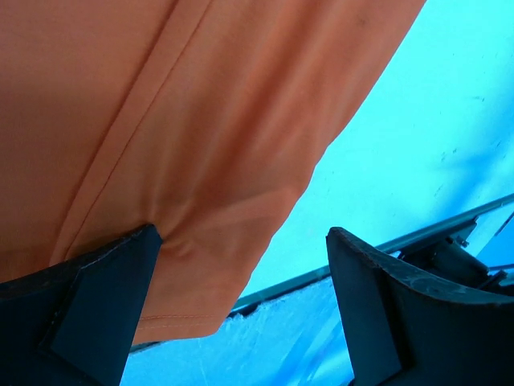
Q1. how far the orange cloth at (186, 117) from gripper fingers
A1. 5.8 cm

